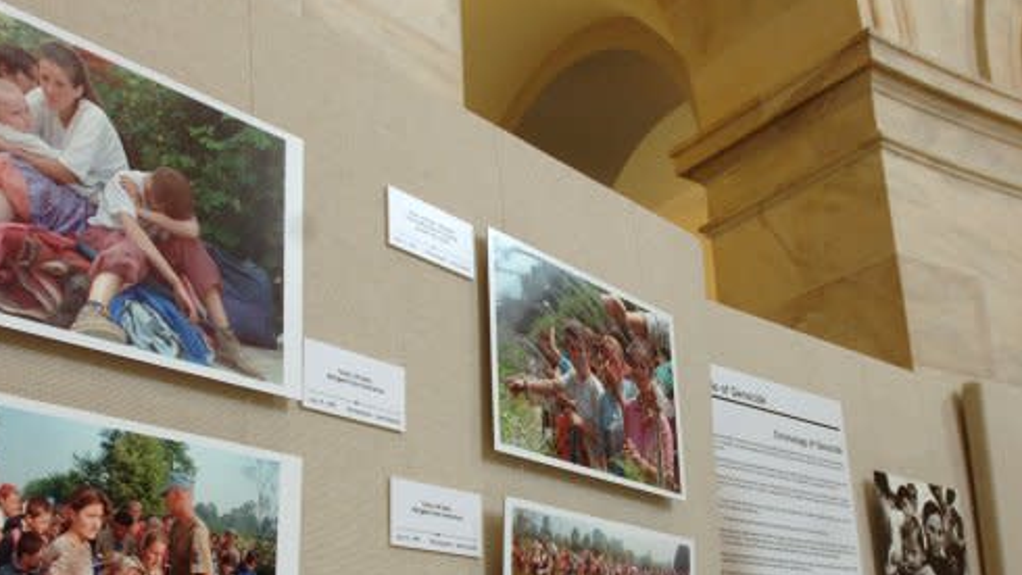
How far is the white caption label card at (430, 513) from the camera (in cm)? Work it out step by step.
Opposite edges: (388, 517), (483, 517)
True size: about 16.9 cm
Size in pixels = 483 - 388 = 95 px
Focal length: about 1320 px
Distance from the camera = focal length * true size / size in pixels = 1320 * 16.9 / 95 = 234.8 cm
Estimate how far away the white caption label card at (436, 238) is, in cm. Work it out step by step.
Opposite edges: (386, 188), (475, 278)
True size: about 24.2 cm
Size in pixels = sqrt((475 - 386)^2 + (278 - 188)^2) = 127 px
Distance from the camera = focal length * true size / size in pixels = 1320 * 24.2 / 127 = 251.5 cm
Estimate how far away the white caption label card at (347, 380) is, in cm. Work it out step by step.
Opposite edges: (302, 372), (406, 399)
True size: about 18.5 cm
Size in pixels = sqrt((406 - 302)^2 + (399 - 372)^2) = 107 px
Distance from the camera = focal length * true size / size in pixels = 1320 * 18.5 / 107 = 228.2 cm
